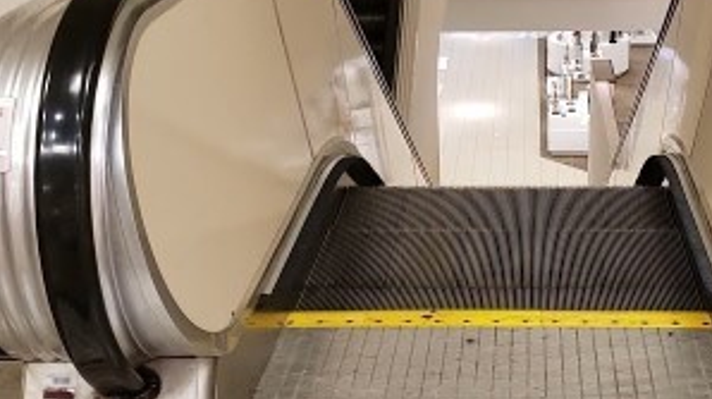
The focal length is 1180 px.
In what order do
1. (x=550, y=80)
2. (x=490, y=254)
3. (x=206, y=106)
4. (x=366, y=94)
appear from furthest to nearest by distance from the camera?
(x=550, y=80)
(x=366, y=94)
(x=490, y=254)
(x=206, y=106)

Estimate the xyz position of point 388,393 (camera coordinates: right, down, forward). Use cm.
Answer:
(8, 48, 289)

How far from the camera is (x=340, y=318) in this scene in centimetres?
331

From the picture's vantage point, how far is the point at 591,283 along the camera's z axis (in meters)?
3.47

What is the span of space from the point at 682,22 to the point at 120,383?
281cm

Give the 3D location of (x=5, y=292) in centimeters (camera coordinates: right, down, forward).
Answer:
(-67, 18, 238)

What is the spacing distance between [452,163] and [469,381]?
1186 cm

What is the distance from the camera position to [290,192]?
136 inches

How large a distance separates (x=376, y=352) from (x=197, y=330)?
27.2 inches

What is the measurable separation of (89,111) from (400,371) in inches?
43.5

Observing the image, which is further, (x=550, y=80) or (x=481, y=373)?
(x=550, y=80)

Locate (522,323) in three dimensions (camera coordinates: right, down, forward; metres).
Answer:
(0.45, 0.34, 3.18)

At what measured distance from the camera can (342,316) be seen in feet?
10.9

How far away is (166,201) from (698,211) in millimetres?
1810

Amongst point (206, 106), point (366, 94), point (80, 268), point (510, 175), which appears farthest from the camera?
point (510, 175)

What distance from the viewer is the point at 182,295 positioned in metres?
2.50

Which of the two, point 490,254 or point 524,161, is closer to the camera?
point 490,254

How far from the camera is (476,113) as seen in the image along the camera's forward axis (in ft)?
53.6

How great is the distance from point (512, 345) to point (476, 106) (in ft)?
44.7

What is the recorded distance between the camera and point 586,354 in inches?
118

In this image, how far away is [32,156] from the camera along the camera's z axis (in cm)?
232

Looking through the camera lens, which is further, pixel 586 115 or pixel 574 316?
pixel 586 115

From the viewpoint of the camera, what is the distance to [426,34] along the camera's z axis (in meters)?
7.58
